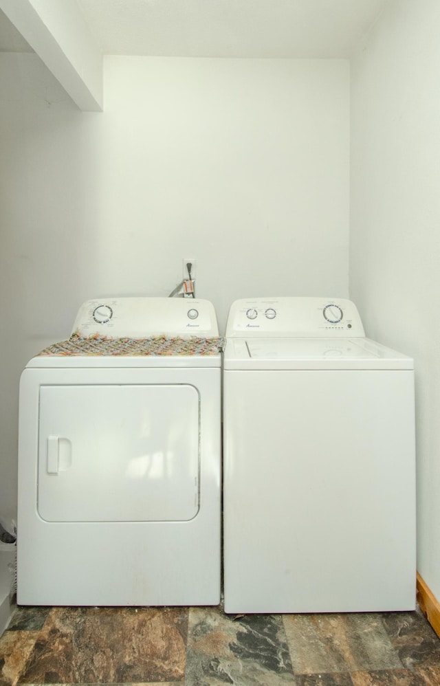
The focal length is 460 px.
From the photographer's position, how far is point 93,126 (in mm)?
2178

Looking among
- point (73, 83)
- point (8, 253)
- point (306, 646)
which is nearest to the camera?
point (306, 646)

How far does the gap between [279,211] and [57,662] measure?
77.0 inches

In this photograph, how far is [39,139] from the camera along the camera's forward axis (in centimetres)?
217

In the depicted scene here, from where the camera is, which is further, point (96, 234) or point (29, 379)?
point (96, 234)

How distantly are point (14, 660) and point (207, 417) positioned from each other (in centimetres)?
86

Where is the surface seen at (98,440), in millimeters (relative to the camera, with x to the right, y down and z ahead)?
(-387, 313, 1452)

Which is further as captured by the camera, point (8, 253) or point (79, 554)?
point (8, 253)

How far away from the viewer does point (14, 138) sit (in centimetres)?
216

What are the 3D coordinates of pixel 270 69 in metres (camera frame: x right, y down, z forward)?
(0.24, -1.31, 2.18)

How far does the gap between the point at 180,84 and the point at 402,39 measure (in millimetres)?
1020

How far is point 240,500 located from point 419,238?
1024 mm

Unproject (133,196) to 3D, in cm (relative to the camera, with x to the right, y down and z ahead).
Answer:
(-42, -71, 221)

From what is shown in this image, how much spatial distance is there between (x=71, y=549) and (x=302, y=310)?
1.28m

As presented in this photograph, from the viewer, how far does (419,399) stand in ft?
4.94

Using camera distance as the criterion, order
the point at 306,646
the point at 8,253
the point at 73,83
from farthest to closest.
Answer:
the point at 8,253, the point at 73,83, the point at 306,646

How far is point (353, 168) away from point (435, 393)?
1.25 m

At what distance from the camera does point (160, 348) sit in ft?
5.29

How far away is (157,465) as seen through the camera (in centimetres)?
145

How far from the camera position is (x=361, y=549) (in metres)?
1.42

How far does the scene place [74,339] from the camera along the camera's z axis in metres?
1.89

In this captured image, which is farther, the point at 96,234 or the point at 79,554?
the point at 96,234

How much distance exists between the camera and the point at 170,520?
4.76 feet
